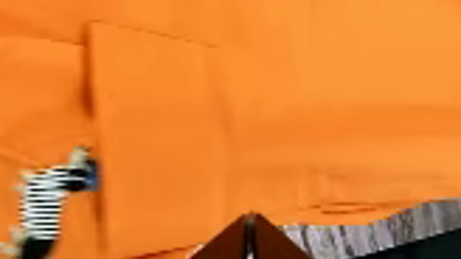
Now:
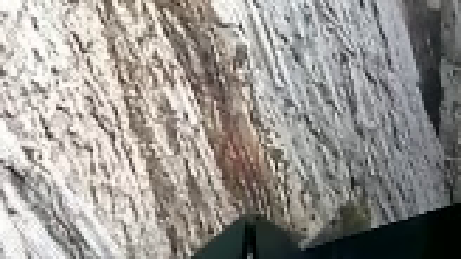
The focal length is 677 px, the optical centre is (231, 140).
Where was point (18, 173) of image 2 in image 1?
out of view
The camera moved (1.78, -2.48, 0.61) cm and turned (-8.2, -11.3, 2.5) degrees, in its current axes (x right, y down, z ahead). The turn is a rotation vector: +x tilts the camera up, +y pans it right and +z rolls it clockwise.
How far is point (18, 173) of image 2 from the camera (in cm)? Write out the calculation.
Same point in image 1: out of view, so can't triangulate
Estimated depth ≈ 26.9 cm
